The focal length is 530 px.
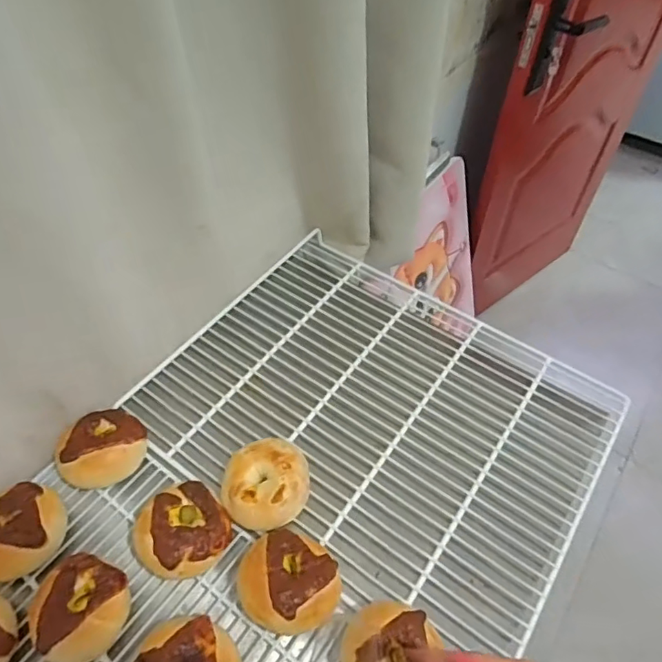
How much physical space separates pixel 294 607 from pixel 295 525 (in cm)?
11.6

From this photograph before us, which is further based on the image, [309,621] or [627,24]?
[627,24]

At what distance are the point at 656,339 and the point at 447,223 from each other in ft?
3.271

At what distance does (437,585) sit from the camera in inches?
24.46

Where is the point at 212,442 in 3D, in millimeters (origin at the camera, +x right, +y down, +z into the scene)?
(-163, 153, 730)

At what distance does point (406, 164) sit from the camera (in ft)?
2.795

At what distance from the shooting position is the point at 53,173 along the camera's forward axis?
50.8cm

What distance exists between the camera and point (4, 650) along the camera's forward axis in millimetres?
547

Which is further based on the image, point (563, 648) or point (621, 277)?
point (621, 277)

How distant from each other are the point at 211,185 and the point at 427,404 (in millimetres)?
423

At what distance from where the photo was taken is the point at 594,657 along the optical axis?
3.964 ft

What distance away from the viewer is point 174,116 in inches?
21.95

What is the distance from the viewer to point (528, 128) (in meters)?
1.226

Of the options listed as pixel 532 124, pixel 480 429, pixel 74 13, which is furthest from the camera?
pixel 532 124

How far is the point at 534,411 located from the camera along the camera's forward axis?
0.767 meters

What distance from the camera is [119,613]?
1.874 feet

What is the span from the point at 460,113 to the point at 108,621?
119.6 centimetres

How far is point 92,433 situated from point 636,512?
1365 millimetres

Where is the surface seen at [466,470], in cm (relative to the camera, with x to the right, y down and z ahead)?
(18.1, 18.7, 71.5)

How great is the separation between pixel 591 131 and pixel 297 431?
118.8 centimetres

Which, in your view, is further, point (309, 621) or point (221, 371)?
point (221, 371)

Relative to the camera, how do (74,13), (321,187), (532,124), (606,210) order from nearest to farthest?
(74,13) < (321,187) < (532,124) < (606,210)

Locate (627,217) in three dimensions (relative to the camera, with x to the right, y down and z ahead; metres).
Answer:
(1.027, -0.394, 1.845)
